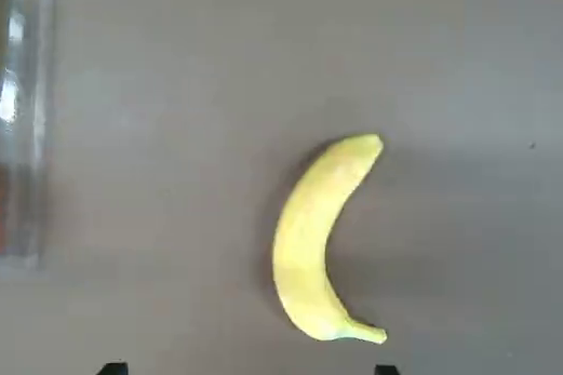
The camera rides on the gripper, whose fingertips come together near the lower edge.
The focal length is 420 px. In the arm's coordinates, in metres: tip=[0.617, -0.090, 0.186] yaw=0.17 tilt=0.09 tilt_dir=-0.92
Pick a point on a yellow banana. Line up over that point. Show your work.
Yellow banana: pixel (318, 246)
Going straight down, the gripper lands at: (260, 251)
Gap right in the image ~ 0.044 m
Gap up in the image ~ 0.008 m
Image right, in the arm's axes = (cos(yaw), sin(yaw)) = (cos(0.17), sin(0.17)) = (0.986, 0.169)
Image up, in the arm's axes = (-sin(yaw), cos(yaw)) = (-0.169, 0.986)
Move = gap right * image right + gap up * image up = 0.044 * (0.986, 0.169) + 0.008 * (-0.169, 0.986) = (0.042, 0.015) m
Target = tip + move = (0.617, -0.090) + (0.042, 0.015) = (0.659, -0.075) m
Length of the move = sqrt(0.042**2 + 0.015**2) = 0.045 m
Lined up before the move (within 0.02 m)? 0.045 >= 0.02, so no
